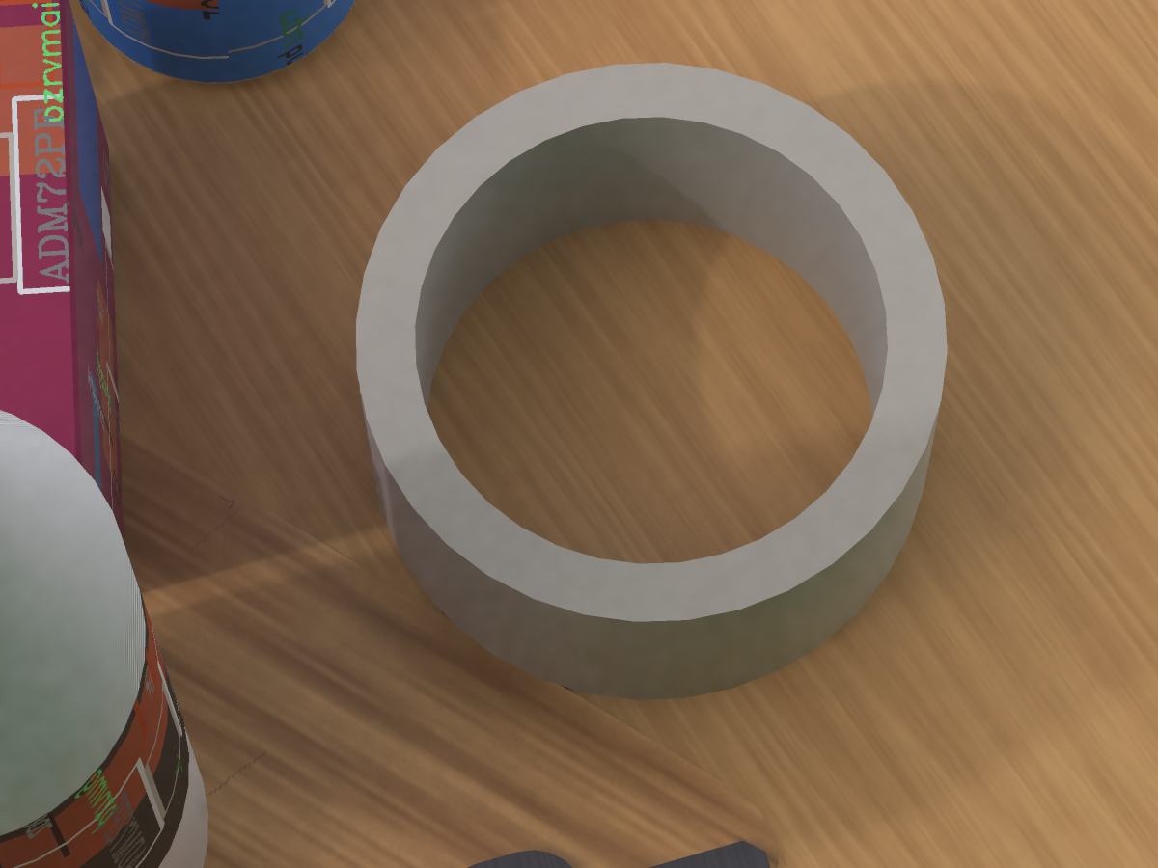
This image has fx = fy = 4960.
The surface at <562, 226> lies at roughly 85 cm from the camera.
The distance from the camera to the surface at <42, 360> is 77 cm.
distance from the surface at <385, 281> to the surface at <42, 360> is roughly 6 cm
The Euclidean distance from the surface at <1017, 571> to the surface at <796, 616> measures 5 cm.
The distance from the camera to the surface at <362, 353> comes out to 80 cm.
The distance between the lens and the surface at <1017, 571> is 83 cm.
The camera depth at the surface at <322, 644> is 83 cm.
In camera coordinates, the surface at <385, 281> has a depth of 80 cm.
